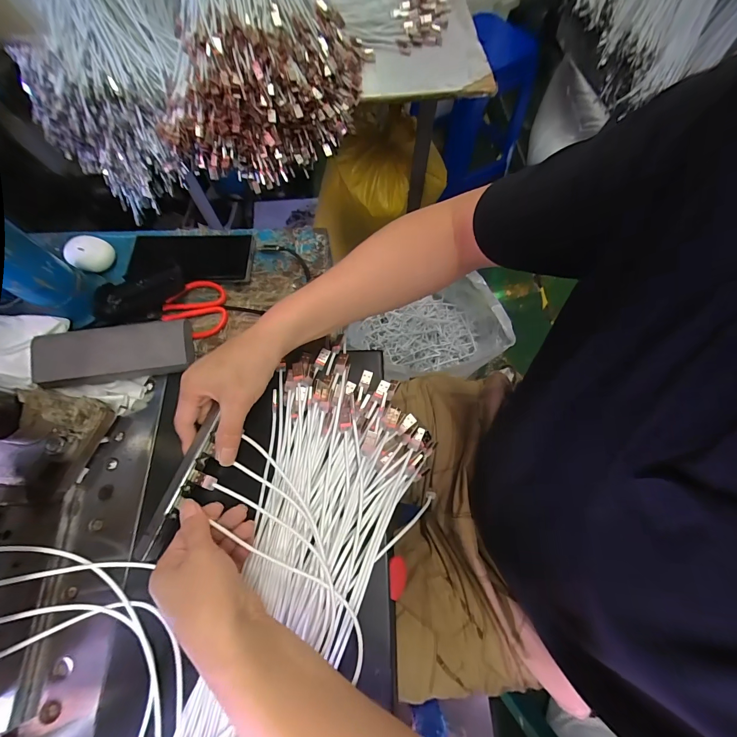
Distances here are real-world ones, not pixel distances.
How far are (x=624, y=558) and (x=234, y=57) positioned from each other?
758 mm

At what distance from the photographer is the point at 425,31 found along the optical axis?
2.195ft

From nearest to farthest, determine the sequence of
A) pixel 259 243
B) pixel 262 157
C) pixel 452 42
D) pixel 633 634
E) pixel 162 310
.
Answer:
pixel 633 634 < pixel 162 310 < pixel 259 243 < pixel 262 157 < pixel 452 42

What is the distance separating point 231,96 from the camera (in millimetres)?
513

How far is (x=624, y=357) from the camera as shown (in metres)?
0.240

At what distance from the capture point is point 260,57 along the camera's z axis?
50.6 cm

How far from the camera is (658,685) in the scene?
8.33 inches

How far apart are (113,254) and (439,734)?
3.532ft

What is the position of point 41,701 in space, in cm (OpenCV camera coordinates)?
(-28.9, 29.4, 30.3)

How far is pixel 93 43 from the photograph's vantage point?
1.754 feet

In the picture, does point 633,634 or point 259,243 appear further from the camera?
point 259,243

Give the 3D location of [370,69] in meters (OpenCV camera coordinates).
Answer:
(0.005, -0.581, 0.665)

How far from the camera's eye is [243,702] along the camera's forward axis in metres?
0.216

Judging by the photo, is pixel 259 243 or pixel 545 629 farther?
pixel 259 243

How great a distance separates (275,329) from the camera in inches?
13.31

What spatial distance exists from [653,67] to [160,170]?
118.1 centimetres

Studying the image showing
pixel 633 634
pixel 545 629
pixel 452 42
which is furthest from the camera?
pixel 452 42

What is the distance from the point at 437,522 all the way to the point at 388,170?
848 mm

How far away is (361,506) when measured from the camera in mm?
350

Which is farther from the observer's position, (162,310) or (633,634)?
(162,310)

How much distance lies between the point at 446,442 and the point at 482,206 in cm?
32.5

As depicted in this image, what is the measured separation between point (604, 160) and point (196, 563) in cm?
42.9

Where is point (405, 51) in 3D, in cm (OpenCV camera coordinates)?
(7.3, -62.4, 67.4)
